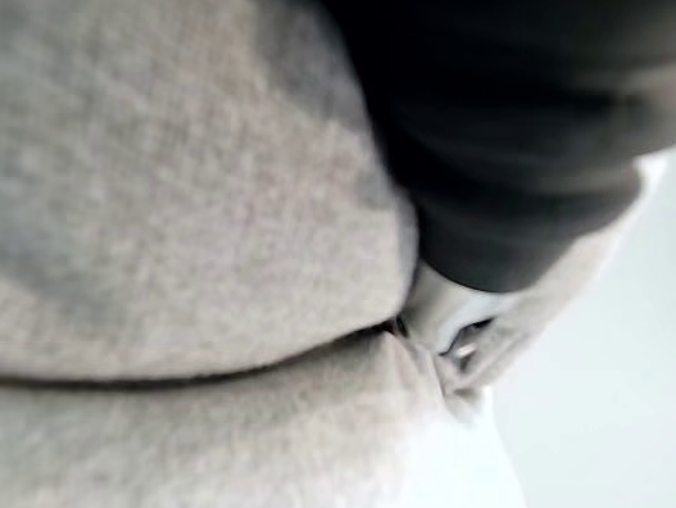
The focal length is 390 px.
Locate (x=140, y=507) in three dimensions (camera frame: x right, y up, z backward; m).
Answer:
(-0.031, -0.039, -0.060)

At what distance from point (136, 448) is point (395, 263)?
53mm

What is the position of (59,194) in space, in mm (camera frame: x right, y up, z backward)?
(-37, 8, -50)

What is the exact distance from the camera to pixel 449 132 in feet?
0.20

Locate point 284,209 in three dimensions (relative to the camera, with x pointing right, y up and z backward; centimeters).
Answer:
(-0.9, 0.8, -6.5)

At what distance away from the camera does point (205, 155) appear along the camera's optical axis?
55 mm

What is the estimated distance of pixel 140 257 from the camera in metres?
0.06

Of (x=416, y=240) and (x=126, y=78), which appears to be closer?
(x=126, y=78)

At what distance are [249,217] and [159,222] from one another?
14mm

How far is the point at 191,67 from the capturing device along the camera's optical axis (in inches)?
2.06

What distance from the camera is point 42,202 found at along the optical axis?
51mm

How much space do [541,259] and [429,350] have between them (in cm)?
3.5

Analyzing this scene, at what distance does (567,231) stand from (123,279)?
0.07m

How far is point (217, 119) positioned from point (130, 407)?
0.05m

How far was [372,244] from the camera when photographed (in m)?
0.07

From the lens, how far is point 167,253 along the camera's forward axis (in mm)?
61

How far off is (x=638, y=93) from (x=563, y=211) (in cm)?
1.8

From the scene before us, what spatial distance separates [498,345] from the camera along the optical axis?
0.09 meters

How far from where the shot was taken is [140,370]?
0.07 metres
